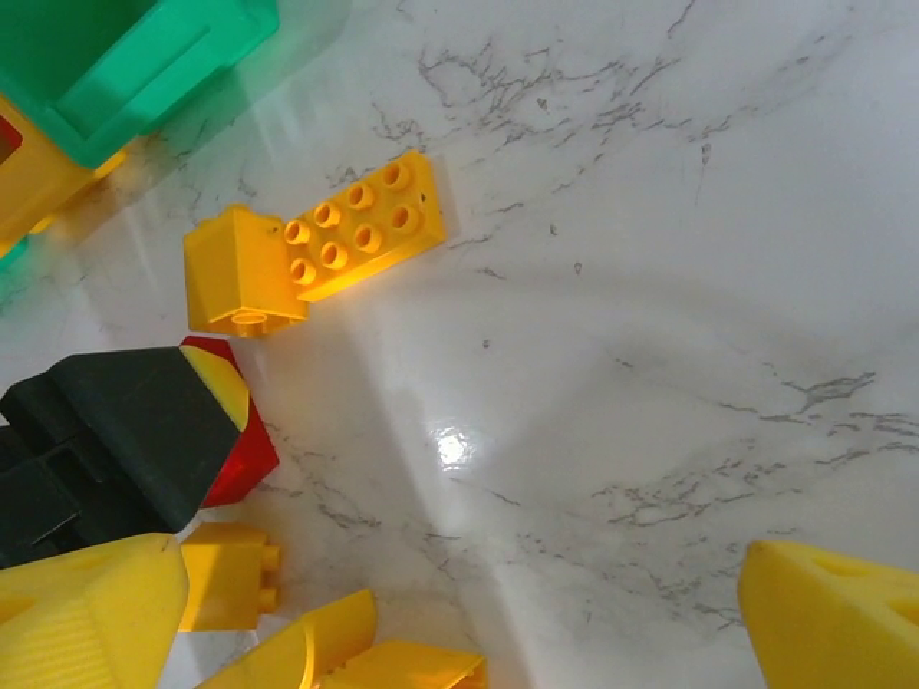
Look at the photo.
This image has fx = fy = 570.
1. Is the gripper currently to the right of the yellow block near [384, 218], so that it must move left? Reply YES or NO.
YES
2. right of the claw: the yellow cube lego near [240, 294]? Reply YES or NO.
NO
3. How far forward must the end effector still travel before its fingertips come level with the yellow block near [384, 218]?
Approx. 4.9 inches
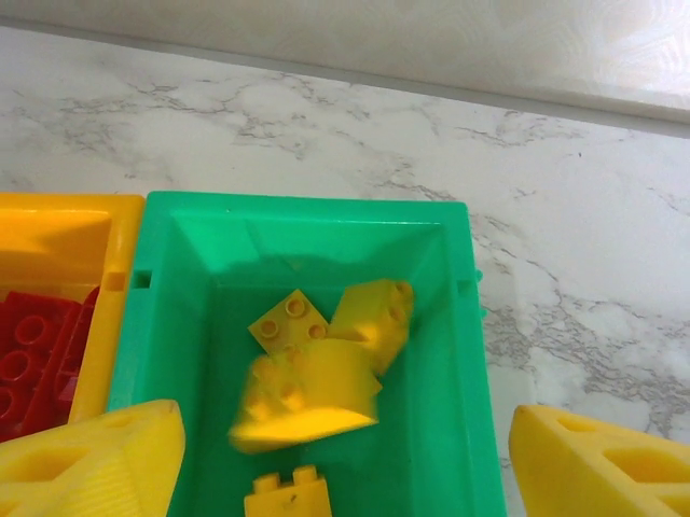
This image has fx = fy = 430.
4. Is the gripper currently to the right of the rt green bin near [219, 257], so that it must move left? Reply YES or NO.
YES
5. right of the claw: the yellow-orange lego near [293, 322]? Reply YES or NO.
NO
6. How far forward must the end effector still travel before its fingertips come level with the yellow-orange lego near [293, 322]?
Approx. 4.1 inches
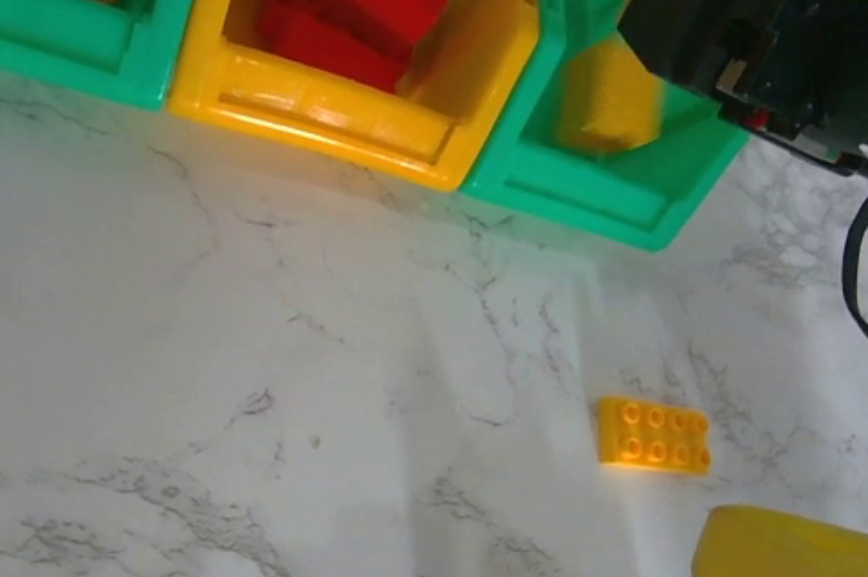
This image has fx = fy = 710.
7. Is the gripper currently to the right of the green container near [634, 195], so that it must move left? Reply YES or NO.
NO
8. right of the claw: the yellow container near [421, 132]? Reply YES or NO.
YES
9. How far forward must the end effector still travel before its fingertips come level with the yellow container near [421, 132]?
Approx. 8.0 inches
